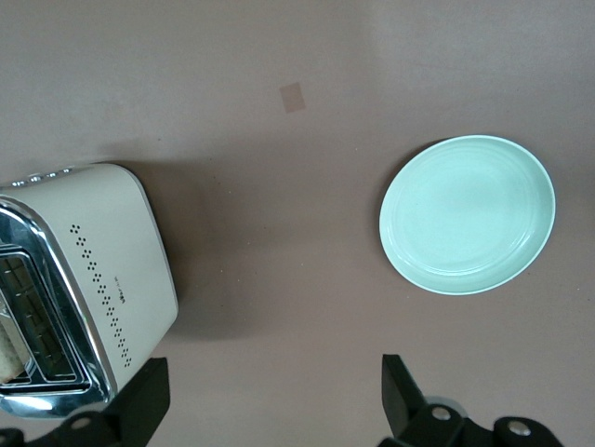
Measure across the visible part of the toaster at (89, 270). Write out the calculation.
Real span ≈ 26.0 cm
Edges: (89, 166), (89, 403)
Apparent span = 403 − 166 = 237 px
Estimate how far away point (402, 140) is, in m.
0.419
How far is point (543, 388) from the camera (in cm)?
52.1
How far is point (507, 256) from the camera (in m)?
0.445
